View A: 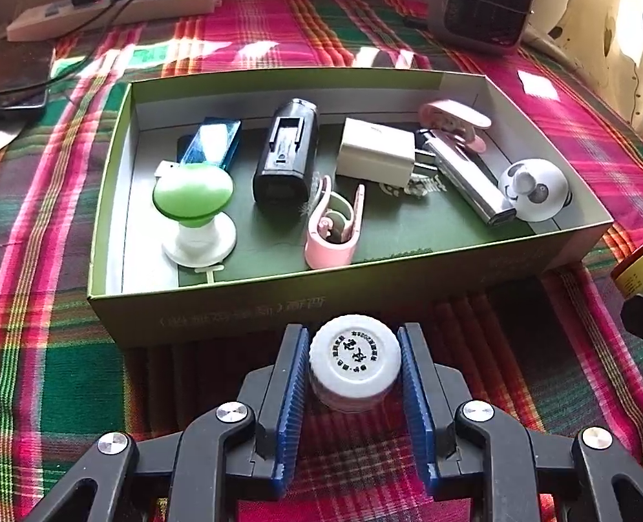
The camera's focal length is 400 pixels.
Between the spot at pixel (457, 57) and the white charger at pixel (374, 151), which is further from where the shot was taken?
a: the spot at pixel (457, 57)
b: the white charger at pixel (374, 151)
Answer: a
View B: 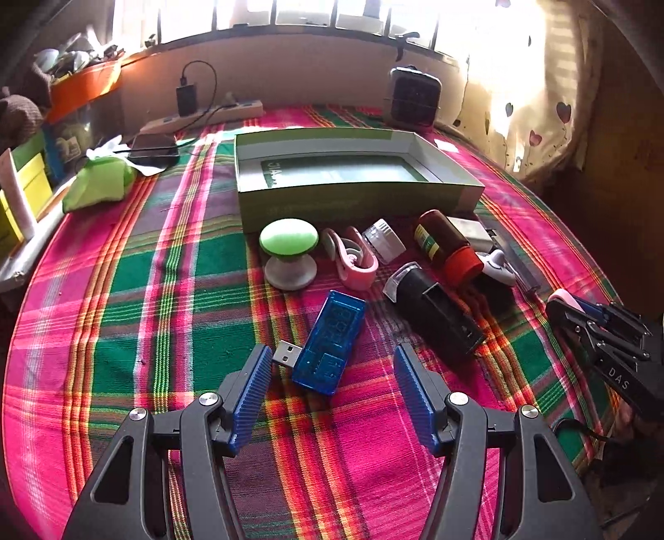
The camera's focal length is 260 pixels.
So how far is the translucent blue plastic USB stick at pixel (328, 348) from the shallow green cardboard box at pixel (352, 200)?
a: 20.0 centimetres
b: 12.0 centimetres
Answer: b
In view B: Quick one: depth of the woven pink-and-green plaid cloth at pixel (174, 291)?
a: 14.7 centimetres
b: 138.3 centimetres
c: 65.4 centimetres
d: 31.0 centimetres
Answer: a
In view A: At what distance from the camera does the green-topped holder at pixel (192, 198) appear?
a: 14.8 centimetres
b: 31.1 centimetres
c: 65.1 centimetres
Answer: a
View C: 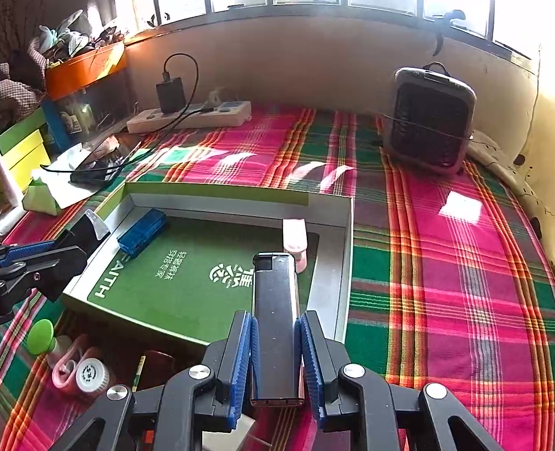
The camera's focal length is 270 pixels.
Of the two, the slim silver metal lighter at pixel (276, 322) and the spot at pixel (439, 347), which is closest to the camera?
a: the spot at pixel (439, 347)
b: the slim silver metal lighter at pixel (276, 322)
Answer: b
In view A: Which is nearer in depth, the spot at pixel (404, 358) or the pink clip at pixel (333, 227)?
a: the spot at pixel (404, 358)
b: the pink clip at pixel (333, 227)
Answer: a
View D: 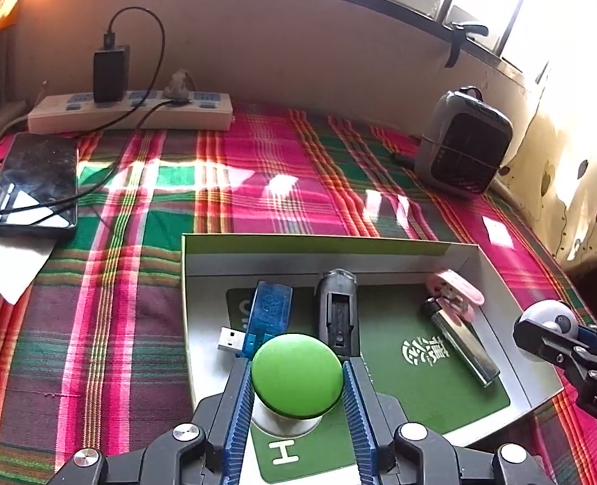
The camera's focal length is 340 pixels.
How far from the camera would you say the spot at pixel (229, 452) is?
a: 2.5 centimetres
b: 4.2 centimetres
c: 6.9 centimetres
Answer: c
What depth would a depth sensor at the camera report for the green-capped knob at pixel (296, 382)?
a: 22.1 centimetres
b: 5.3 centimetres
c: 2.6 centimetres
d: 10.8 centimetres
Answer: d
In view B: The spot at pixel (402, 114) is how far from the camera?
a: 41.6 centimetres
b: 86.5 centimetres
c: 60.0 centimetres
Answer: a
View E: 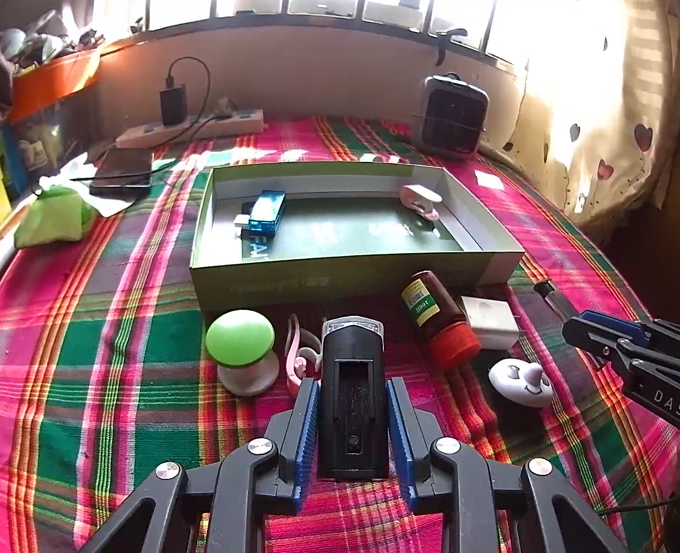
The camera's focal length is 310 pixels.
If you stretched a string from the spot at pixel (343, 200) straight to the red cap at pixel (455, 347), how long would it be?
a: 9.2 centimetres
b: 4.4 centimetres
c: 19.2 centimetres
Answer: c
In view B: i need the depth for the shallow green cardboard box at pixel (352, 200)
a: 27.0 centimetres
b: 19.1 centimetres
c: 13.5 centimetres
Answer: b
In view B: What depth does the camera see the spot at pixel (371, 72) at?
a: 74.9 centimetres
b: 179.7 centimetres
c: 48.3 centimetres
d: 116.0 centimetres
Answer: c
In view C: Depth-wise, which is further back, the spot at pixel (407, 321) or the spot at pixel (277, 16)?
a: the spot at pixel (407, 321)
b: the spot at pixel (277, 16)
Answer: b
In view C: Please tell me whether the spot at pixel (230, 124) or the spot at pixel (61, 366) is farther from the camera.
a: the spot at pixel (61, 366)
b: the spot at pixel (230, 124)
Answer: b
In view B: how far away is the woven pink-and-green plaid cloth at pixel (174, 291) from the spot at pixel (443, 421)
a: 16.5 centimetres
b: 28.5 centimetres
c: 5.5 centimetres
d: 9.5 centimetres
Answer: a
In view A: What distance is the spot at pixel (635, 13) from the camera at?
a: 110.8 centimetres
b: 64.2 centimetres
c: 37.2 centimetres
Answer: c
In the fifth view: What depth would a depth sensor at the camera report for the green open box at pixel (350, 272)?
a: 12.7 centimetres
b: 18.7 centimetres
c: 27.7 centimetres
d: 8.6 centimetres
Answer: b
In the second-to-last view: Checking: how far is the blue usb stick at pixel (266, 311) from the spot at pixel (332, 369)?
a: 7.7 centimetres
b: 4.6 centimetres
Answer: a
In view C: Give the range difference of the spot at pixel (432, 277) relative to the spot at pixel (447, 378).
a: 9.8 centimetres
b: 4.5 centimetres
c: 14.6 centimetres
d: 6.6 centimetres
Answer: d
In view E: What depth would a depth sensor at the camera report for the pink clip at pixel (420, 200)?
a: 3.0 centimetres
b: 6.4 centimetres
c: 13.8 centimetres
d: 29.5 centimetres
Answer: d
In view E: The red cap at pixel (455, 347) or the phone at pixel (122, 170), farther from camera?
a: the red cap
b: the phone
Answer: b
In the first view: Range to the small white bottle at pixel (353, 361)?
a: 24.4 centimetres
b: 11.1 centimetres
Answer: b
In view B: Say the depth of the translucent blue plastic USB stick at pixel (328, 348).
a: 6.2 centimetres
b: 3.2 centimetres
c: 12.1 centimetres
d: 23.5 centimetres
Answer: c
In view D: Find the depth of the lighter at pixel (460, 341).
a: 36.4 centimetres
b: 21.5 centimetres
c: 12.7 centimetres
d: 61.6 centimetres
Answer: b
